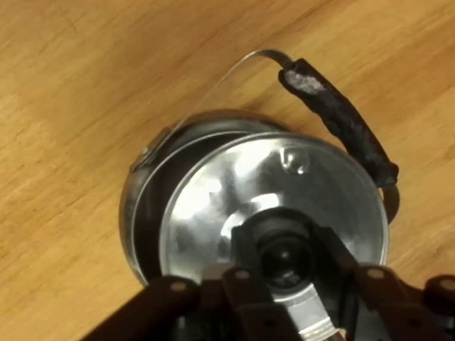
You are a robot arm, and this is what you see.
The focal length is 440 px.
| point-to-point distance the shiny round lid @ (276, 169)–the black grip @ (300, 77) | 0.052 metres |
